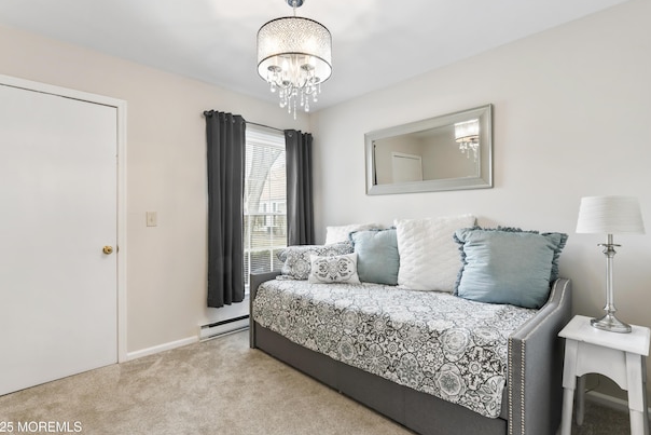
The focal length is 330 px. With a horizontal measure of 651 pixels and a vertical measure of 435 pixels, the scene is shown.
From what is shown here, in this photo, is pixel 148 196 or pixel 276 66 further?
pixel 148 196

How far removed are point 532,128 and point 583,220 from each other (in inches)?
35.7

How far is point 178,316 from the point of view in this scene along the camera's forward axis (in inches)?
112

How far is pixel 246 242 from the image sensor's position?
134 inches

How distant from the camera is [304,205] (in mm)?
3720

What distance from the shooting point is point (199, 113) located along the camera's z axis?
2.99 metres

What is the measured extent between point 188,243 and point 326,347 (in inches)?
62.6

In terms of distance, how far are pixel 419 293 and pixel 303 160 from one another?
2064 mm

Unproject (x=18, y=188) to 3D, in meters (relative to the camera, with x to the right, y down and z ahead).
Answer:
(-2.02, -0.19, 2.11)

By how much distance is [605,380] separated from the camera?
2.06 m

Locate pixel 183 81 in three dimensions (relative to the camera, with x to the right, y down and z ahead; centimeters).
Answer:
(-127, -121, 288)

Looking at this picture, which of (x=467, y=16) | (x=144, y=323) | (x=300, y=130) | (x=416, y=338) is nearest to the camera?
(x=416, y=338)

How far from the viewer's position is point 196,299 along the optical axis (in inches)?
117

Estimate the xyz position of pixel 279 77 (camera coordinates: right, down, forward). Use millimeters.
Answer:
(-267, -813, 1883)

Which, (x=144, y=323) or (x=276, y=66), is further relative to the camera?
(x=144, y=323)

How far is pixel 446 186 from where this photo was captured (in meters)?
2.76

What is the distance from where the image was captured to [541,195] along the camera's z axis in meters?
2.28

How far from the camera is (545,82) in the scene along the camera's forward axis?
2250 millimetres

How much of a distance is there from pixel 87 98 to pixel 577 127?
3.41m

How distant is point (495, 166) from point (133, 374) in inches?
122

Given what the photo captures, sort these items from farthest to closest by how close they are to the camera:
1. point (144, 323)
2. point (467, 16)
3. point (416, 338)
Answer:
point (144, 323), point (467, 16), point (416, 338)

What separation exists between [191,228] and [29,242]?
3.61 feet

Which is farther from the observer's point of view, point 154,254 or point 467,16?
point 154,254
